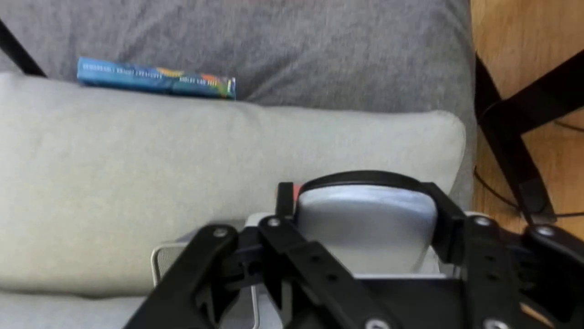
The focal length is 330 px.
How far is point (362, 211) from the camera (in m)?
0.144
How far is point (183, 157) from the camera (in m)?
0.440
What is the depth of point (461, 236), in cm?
11.7
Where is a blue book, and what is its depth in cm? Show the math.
Pixel: (155, 79)
Edge pixels: (77, 70), (235, 92)
Apparent size = sqrt((235 - 77)^2 + (92 - 70)^2) = 160 px
Actual size ≈ 25.8 cm
Depth = focal length * actual size / apparent size = 330 * 25.8 / 160 = 53.2 cm
